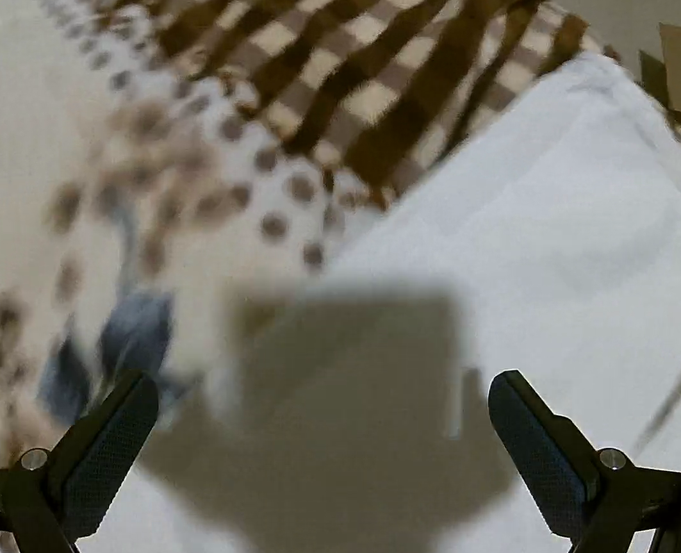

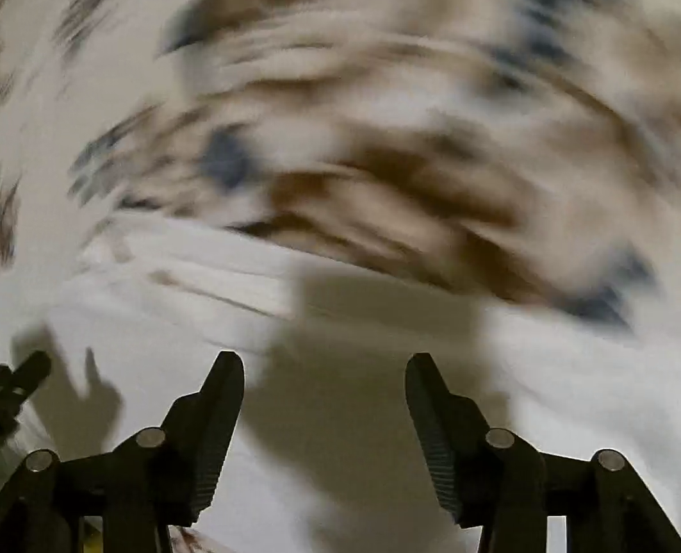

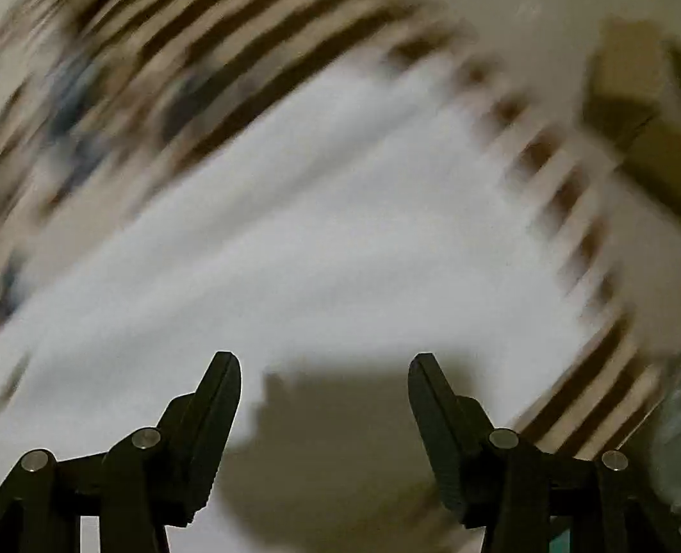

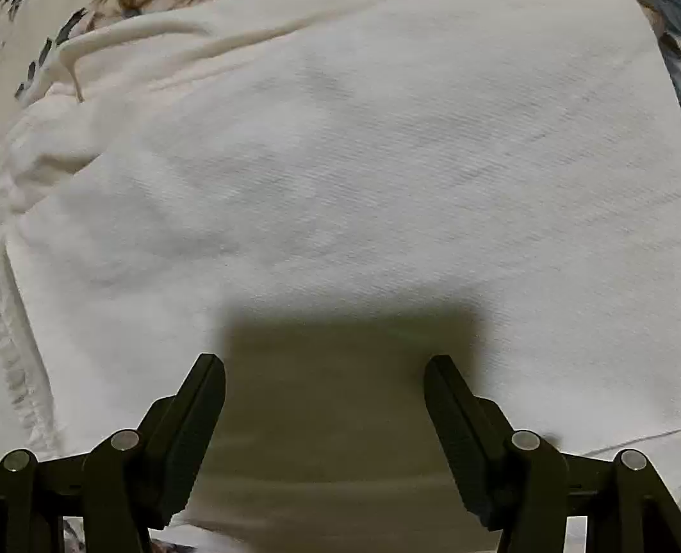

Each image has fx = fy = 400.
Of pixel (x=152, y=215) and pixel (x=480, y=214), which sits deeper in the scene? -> pixel (x=152, y=215)
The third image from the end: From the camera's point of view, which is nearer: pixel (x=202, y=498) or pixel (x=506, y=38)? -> pixel (x=202, y=498)
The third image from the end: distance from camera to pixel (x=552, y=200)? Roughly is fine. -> about 14 cm
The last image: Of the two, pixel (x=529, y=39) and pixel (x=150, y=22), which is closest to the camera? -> pixel (x=529, y=39)
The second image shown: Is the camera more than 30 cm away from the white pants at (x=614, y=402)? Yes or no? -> no
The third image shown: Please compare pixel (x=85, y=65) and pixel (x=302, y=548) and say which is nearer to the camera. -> pixel (x=302, y=548)
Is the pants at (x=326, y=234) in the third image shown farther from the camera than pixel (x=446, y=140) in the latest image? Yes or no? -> yes
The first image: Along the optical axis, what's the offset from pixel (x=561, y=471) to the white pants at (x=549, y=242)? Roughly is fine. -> about 8 cm
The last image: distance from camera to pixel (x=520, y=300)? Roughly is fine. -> about 11 cm
